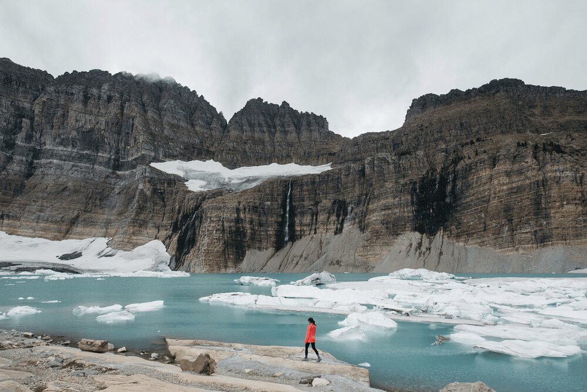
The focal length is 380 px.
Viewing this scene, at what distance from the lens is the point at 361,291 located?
3328 cm

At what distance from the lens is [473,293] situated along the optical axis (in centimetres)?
3162

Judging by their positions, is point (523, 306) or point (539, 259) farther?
point (539, 259)

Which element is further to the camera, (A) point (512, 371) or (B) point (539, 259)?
(B) point (539, 259)

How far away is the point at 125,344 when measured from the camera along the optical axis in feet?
57.7

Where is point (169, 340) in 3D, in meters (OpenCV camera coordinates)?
(-5.90, 6.89, 17.92)

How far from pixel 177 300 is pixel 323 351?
84.9ft

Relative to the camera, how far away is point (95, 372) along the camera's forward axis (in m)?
11.6

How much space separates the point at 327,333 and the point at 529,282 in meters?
30.4

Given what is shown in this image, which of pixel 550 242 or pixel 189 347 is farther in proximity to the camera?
pixel 550 242

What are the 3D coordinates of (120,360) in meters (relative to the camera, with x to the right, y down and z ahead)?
(-6.31, 5.97, 13.64)

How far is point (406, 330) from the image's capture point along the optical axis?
69.4 ft

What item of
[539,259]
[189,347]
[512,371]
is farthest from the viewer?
[539,259]

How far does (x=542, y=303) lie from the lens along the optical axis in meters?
29.4

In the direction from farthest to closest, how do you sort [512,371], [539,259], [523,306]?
[539,259]
[523,306]
[512,371]

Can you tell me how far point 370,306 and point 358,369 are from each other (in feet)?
61.4

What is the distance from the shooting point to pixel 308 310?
29234mm

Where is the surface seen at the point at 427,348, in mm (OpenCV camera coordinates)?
(6025, 6873, 16922)

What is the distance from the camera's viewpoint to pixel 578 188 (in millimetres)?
76688

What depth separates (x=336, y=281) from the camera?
184 ft

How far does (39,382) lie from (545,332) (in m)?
21.1

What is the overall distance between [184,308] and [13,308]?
1180cm

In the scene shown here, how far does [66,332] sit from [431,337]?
19236 mm
